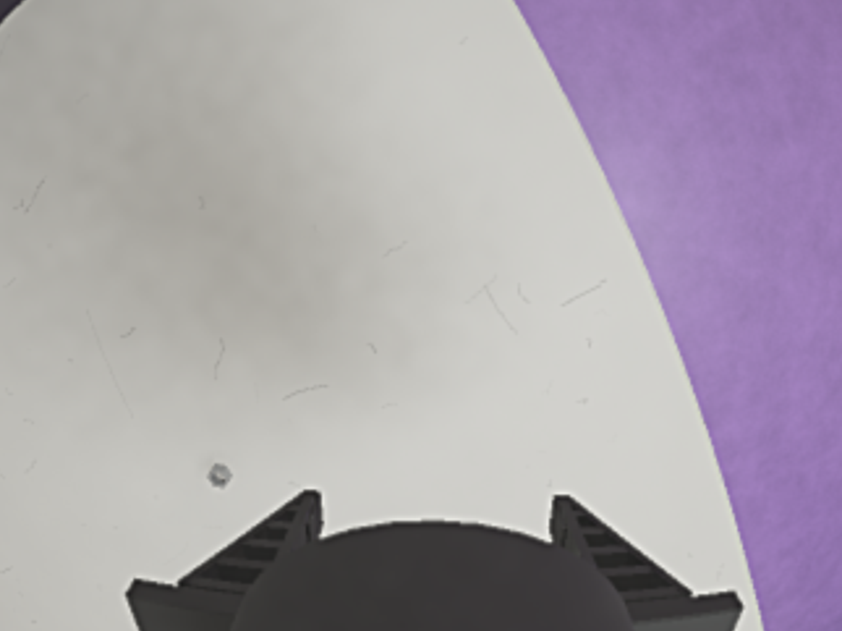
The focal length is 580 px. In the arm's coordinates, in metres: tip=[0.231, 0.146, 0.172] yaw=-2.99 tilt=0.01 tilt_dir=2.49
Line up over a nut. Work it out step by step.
Nut: at (215, 480)
Where the gripper would land: (437, 367)
Error right in the picture ≈ -0.100 m
Error up in the picture ≈ -0.058 m
Picture right, in the arm's axes = (cos(yaw), sin(yaw)) = (cos(-2.99), sin(-2.99)) = (-0.989, -0.151)
Picture up, in the arm's axes = (-sin(yaw), cos(yaw)) = (0.151, -0.989)
Move = error right × picture right + error up × picture up = -0.100 × (-0.989, -0.151) + (-0.058) × (0.151, -0.989) = (0.090, 0.072) m
New position = tip + move = (0.231, 0.146) + (0.090, 0.072) = (0.321, 0.218) m
Distance to move = √(0.090² + 0.072²) = 0.115 m
Already lined up (within 0.02 m)? 0.115 ≥ 0.02, so no
